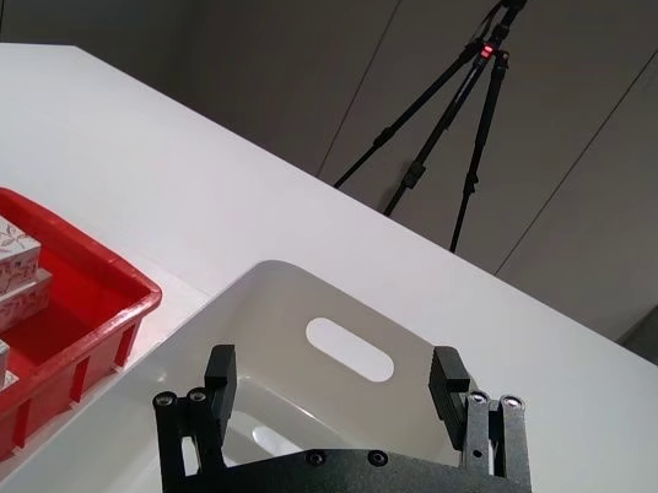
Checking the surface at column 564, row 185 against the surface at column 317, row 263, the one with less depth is the surface at column 317, row 263.
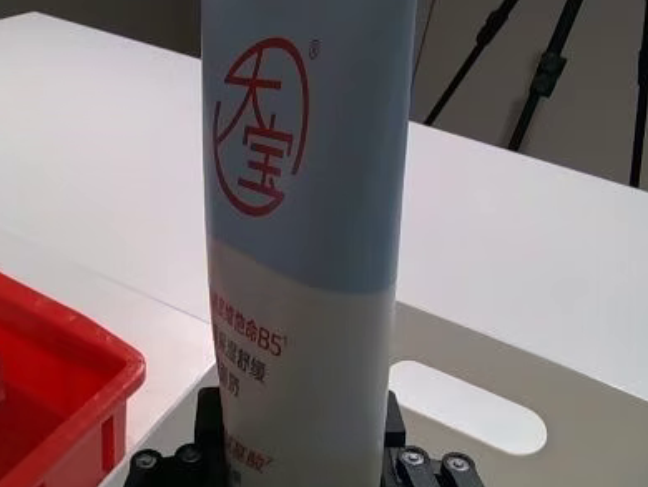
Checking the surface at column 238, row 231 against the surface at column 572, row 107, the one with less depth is the surface at column 238, row 231.
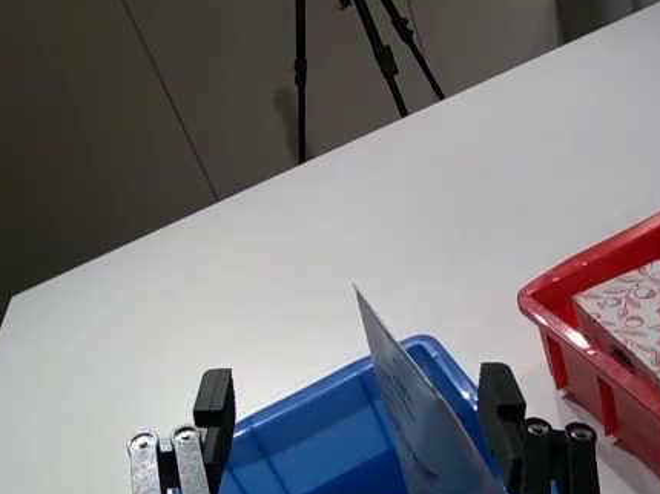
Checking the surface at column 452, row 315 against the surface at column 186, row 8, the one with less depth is the surface at column 452, row 315.
